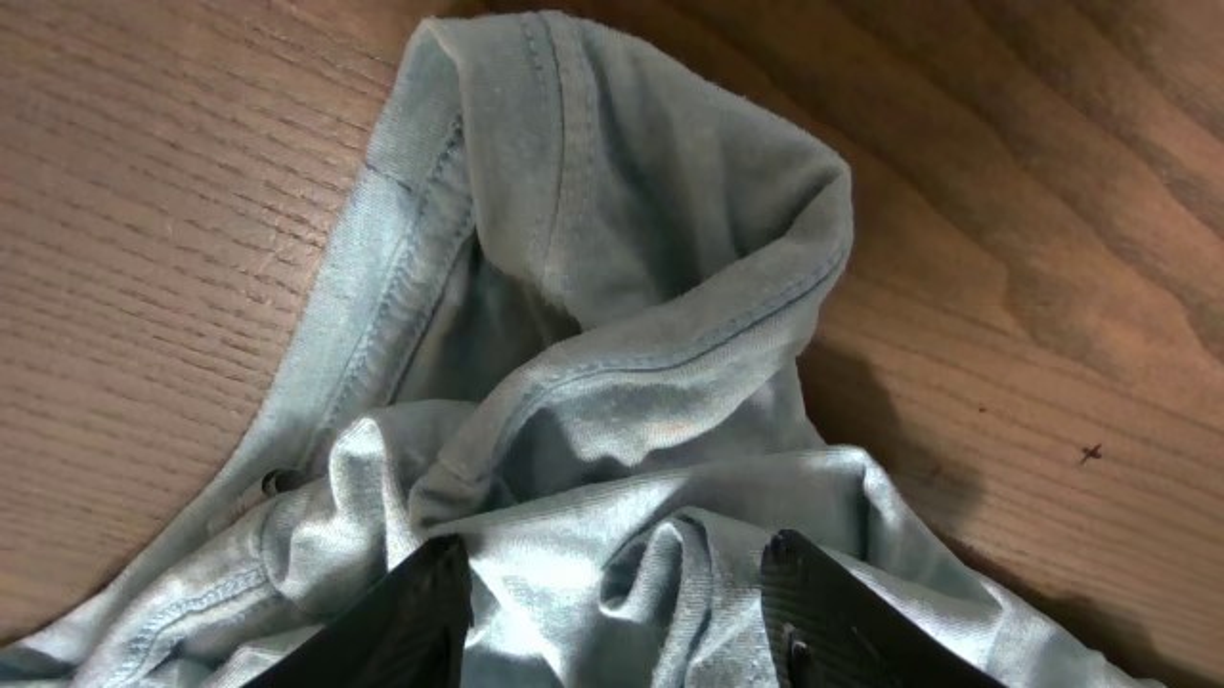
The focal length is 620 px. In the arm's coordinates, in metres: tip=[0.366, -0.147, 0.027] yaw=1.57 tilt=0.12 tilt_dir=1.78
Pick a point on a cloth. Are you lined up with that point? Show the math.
Cloth: at (532, 398)
Spot straight below the gripper: (606, 528)
Error right in the picture ≈ -0.011 m
Error up in the picture ≈ 0.024 m
Picture right, in the arm's axes = (cos(yaw), sin(yaw)) = (cos(1.57), sin(1.57)) = (0.001, 1.000)
Picture up, in the arm's axes = (-sin(yaw), cos(yaw)) = (-1.000, 0.001)
Move = error right × picture right + error up × picture up = -0.011 × (0.001, 1.000) + 0.024 × (-1.000, 0.001) = (-0.024, -0.011) m
New position = tip + move = (0.366, -0.147) + (-0.024, -0.011) = (0.342, -0.158) m
Distance to move = √((-0.024)² + (-0.011)²) = 0.026 m
Lined up (within 0.02 m)? 0.026 ≥ 0.02, so no
